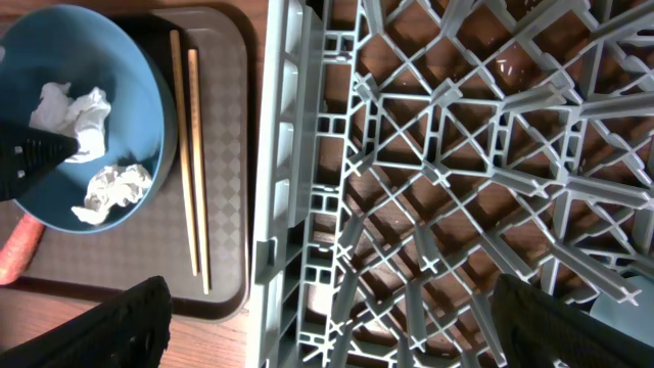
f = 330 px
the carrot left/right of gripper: Left
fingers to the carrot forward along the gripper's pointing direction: 22.2 cm
